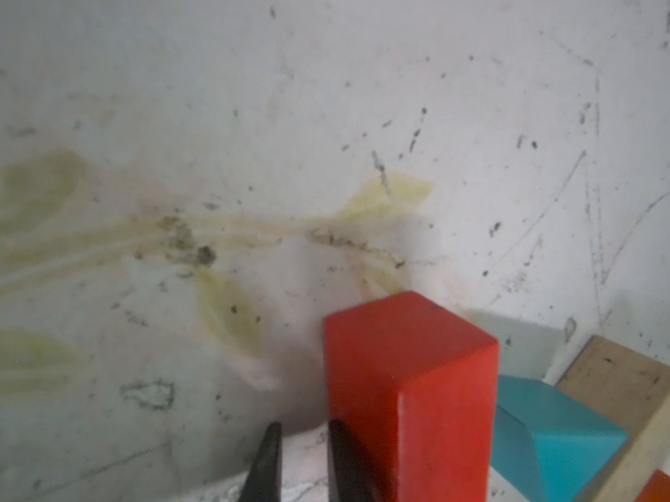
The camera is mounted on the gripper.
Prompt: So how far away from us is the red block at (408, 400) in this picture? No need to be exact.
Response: about 3 in

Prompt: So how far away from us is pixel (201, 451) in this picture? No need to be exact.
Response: about 3 in

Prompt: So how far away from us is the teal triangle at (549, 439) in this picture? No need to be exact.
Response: about 4 in

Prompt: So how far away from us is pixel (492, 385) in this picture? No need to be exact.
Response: about 3 in

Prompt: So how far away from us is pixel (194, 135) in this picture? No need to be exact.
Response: about 3 in

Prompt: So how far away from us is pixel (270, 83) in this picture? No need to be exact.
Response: about 3 in

